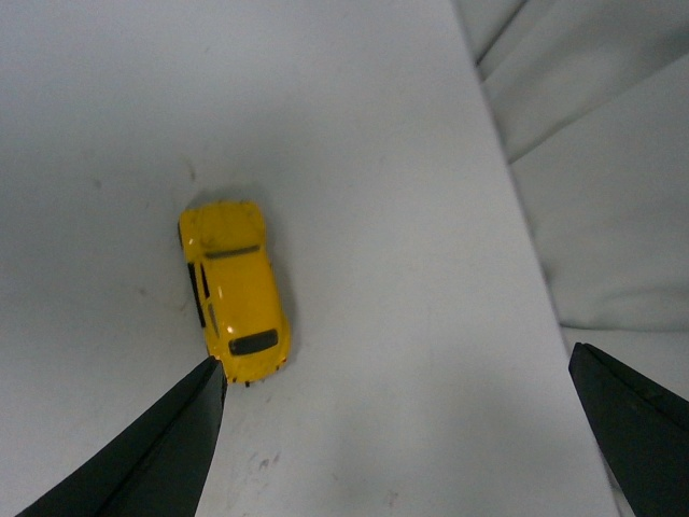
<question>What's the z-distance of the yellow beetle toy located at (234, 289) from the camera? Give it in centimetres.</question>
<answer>I'd estimate 21.5 cm.</answer>
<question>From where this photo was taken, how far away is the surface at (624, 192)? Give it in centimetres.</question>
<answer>The camera is 25.7 cm from the surface at (624, 192).</answer>
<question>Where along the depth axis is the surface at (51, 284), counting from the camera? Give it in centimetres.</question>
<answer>22.2 cm from the camera.</answer>
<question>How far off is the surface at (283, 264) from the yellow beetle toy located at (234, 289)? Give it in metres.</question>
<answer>~0.064 m</answer>
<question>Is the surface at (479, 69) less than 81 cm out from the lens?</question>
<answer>Yes</answer>
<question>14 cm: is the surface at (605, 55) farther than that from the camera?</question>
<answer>Yes</answer>
